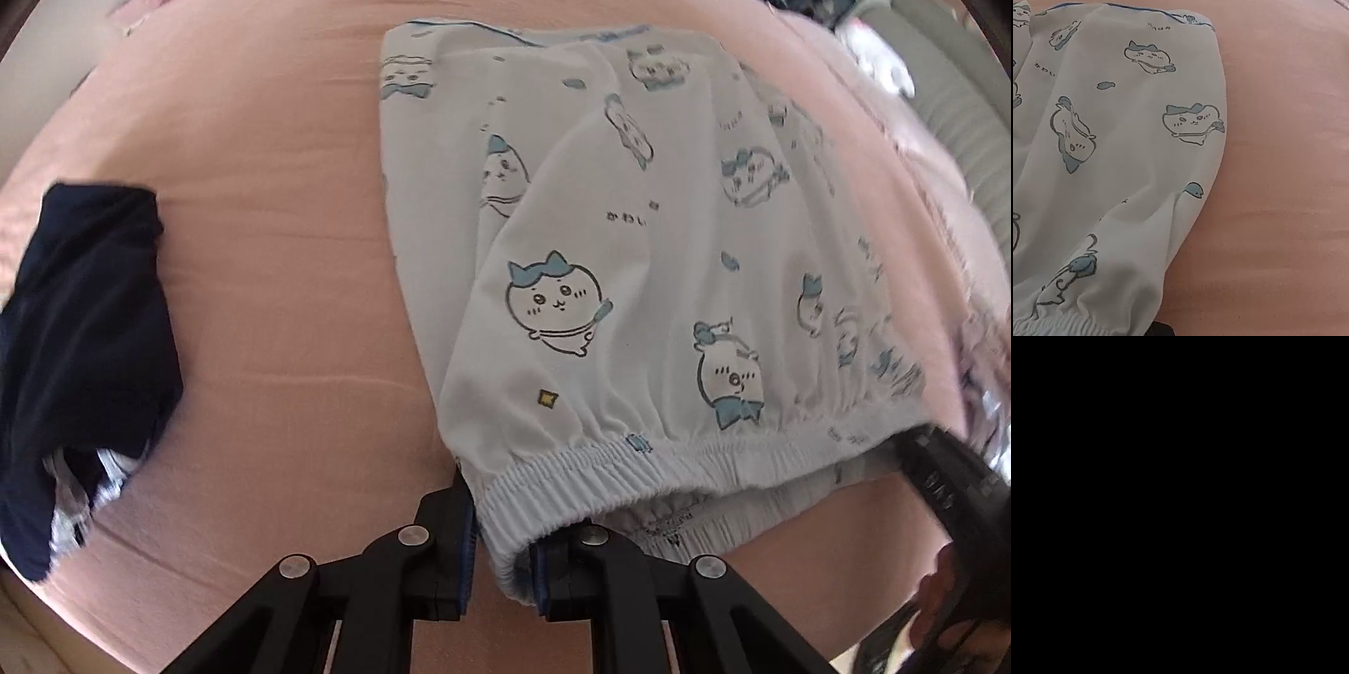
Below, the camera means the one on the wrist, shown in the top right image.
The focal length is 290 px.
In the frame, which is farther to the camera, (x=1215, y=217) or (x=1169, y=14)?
(x=1169, y=14)

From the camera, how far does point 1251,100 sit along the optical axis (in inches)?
8.31

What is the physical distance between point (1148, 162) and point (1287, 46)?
9.35 inches

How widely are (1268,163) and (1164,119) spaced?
0.066m

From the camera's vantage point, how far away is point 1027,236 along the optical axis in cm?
10.7

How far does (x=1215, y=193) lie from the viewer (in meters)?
0.154

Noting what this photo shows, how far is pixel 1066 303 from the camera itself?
0.080 meters

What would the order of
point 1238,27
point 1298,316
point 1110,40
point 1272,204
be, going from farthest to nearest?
point 1238,27, point 1110,40, point 1272,204, point 1298,316

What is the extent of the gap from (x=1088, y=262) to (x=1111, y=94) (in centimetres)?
11.4

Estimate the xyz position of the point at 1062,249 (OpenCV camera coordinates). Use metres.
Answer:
(-0.048, 0.033, 0.111)

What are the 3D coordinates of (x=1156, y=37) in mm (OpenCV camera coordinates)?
(-15, -103, 215)

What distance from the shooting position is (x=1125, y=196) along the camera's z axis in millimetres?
129

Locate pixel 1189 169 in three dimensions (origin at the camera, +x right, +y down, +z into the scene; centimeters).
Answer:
(0.4, 0.1, 14.2)

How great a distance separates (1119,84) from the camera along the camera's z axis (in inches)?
7.05

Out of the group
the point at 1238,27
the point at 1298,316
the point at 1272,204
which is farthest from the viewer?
the point at 1238,27

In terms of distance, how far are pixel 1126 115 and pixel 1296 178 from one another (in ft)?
0.344

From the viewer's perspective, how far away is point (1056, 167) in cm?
13.1

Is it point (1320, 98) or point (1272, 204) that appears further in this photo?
point (1320, 98)

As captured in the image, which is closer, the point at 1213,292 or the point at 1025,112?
the point at 1213,292

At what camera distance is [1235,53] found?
25.8 centimetres

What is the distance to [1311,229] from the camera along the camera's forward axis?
147mm

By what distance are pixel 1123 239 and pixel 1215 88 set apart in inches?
4.80

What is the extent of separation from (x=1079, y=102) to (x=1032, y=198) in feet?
0.225
